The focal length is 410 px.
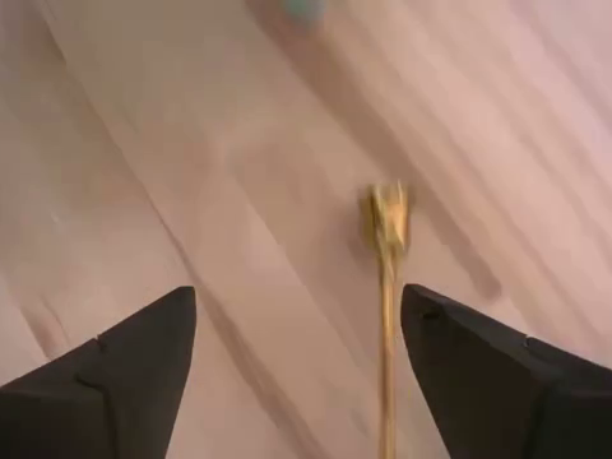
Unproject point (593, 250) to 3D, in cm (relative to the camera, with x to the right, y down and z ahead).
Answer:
(16.3, 1.2, 25.3)

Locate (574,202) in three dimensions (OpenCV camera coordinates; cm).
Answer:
(15.6, -1.6, 25.8)

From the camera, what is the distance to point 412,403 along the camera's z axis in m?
0.23

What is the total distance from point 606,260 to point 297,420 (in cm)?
19.7

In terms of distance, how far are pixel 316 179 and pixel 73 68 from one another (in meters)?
0.16

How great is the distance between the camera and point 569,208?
25.6 cm

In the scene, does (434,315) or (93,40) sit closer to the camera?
(434,315)

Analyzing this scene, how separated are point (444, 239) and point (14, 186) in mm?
249

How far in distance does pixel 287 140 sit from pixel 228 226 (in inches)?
2.42

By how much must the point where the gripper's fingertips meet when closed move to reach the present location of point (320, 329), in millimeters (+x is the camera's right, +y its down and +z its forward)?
(9, 35, 118)

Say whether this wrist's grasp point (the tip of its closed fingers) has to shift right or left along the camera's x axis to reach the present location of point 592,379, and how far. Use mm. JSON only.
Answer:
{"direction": "right", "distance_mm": 43}

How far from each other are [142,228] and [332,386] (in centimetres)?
13.6

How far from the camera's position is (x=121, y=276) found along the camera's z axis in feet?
0.72

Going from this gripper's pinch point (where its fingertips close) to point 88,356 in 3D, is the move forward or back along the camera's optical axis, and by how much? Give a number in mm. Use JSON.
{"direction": "back", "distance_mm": 46}

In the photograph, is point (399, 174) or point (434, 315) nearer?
point (434, 315)

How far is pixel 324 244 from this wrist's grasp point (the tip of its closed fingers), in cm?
12.8

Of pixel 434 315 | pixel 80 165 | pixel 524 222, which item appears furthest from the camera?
pixel 524 222

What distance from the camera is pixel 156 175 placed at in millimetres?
231

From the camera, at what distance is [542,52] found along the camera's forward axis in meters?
0.27

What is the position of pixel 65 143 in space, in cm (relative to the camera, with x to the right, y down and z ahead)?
(-14.1, -5.1, 22.8)

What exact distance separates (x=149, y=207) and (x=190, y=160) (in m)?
0.04

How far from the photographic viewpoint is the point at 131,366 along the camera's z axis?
6.2 centimetres

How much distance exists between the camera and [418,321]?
99 millimetres

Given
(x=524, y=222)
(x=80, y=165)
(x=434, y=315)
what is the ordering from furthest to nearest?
(x=524, y=222), (x=80, y=165), (x=434, y=315)

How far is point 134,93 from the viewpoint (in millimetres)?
238

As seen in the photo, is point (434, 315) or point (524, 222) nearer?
point (434, 315)

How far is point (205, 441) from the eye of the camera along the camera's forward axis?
8.25 inches
